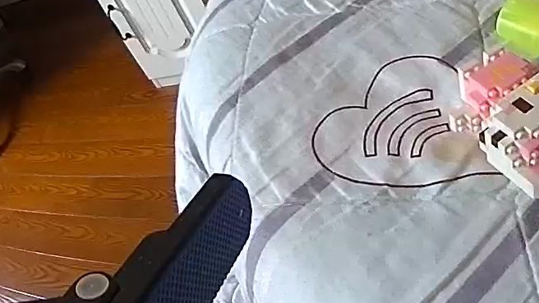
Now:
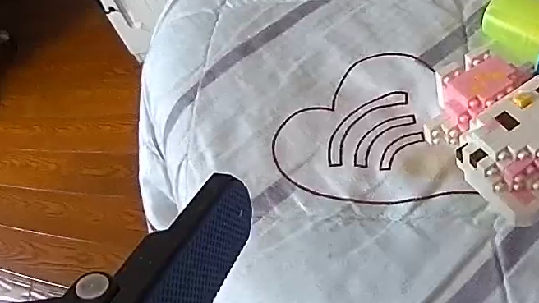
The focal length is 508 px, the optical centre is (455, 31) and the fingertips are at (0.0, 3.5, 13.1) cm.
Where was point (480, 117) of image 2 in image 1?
[499, 103]
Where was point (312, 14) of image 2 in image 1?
[341, 24]
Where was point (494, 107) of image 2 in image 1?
[510, 95]
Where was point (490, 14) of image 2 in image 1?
[503, 17]
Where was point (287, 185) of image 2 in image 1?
[327, 175]
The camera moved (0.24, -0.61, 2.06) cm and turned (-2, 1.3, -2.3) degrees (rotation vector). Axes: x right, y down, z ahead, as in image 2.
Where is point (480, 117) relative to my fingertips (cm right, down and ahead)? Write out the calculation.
Same point in image 1: (499, 103)
Lens distortion: small
Without the rotation = (499, 103) rotated by (2, -1.3, 2.3) degrees = (485, 86)
Parallax in y = 86 - 117 = -31 px
Pixels from centre = 86 - 31 = 55 px
Depth = (focal length * move down - pixels from centre * move ahead) / parallax = (508 * (-0.61) - 55 * 2.06) / (-31) = (-309.88 - 113.3) / (-31) = -423.18 / (-31) = 13.7 cm
Right of the camera = (x - centre x) * depth / focal length = (480 - 455) * 13.7 / 508 = 0.7 cm
Down from the camera = (y - centre y) * depth / focal length = (117 - 31) * 13.7 / 508 = 2.3 cm
From the fingertips = (right, down, depth) - fingertips = (0.7, 2.3, 13.7) - (0.0, 3.5, 13.1) = (0.7, -1.2, 0.6) cm
Between the fingers? maybe
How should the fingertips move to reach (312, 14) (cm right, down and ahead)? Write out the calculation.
Same point in image 1: (341, 24)
Lens distortion: too large to triangulate
Depth ~ 20.3 cm
Right of the camera ~ -5.9 cm
Down from the camera ~ -0.7 cm
From the fingertips = (right, down, depth) - fingertips = (-5.9, -0.7, 20.3) - (0.0, 3.5, 13.1) = (-5.9, -4.2, 7.2) cm
Between the fingers? no
